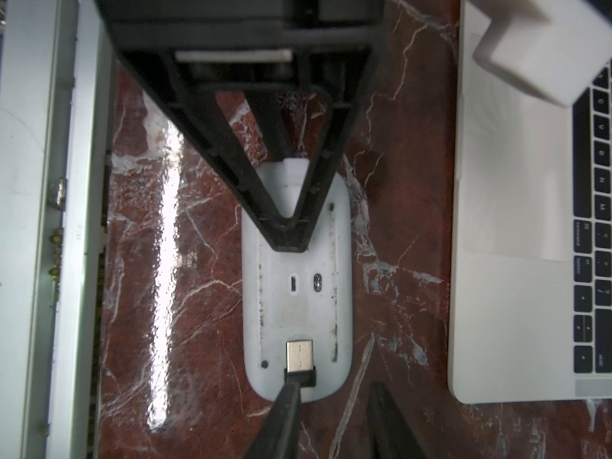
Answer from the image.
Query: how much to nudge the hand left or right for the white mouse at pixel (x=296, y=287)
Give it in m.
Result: 0.019 metres left, roughly.
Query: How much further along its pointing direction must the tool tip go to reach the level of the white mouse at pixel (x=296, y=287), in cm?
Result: 4.5 centimetres ahead.
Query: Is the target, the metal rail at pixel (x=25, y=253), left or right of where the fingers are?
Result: Going by the photo, left.
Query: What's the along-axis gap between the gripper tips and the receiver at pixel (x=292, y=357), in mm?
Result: Estimated 29 millimetres.
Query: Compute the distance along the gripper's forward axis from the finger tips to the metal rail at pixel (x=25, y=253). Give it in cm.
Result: 4.8 centimetres more.
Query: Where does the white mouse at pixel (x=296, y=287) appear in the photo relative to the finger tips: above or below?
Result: In the photo, the white mouse at pixel (x=296, y=287) is above the finger tips.
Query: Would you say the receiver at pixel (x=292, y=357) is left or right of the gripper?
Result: The receiver at pixel (x=292, y=357)? left.
